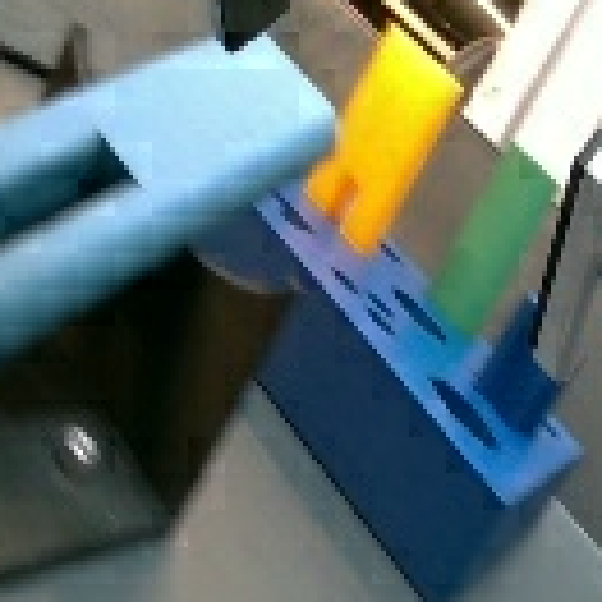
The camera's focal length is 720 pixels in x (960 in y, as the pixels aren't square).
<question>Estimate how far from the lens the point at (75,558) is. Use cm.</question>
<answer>Around 19.9 centimetres.</answer>
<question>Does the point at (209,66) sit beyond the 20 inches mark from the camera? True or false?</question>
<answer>false</answer>
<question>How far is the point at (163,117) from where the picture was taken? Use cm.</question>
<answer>That's 23.2 centimetres.</answer>
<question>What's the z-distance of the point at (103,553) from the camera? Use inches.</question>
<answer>Around 8.2 inches.</answer>
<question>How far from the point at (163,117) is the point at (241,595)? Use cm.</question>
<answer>Roughly 11.8 centimetres.</answer>
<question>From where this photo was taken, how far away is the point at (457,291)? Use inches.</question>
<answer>Looks like 19.0 inches.</answer>
